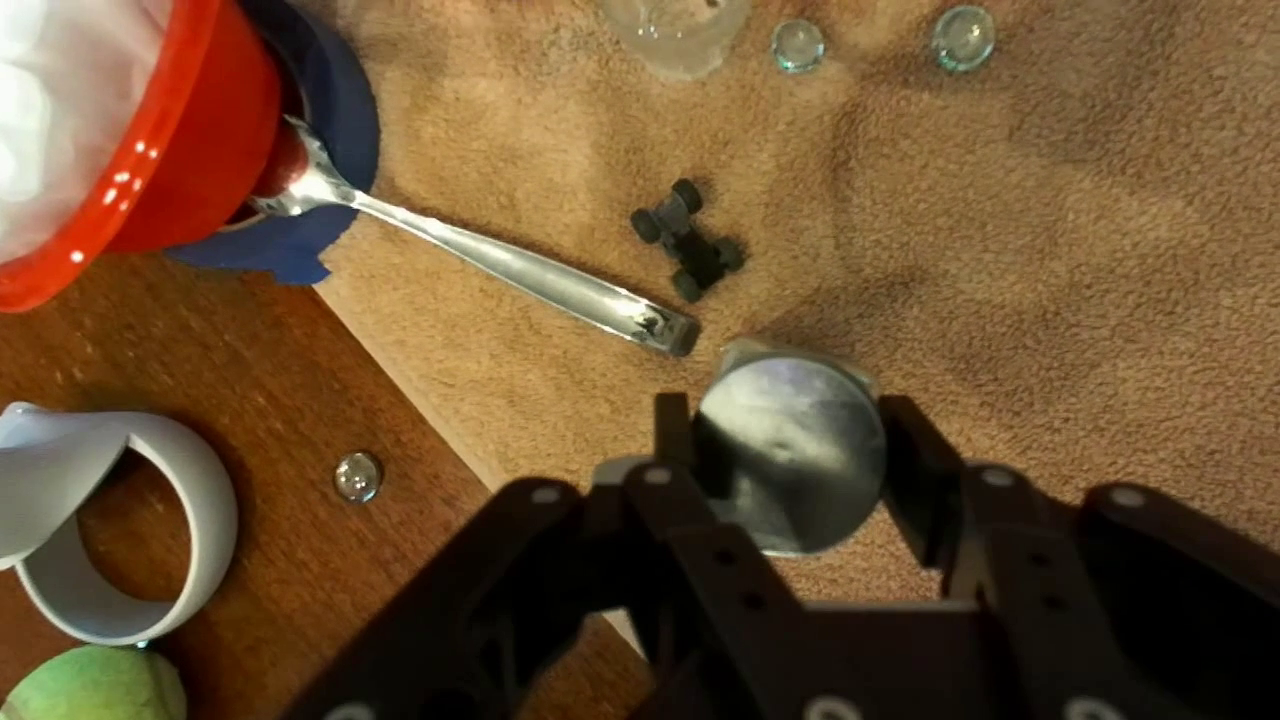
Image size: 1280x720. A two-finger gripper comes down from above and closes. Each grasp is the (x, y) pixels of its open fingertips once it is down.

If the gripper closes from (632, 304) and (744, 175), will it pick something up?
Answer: No

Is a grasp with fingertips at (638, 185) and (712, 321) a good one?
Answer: Yes

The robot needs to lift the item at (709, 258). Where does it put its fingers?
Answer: [[624, 169], [753, 317]]

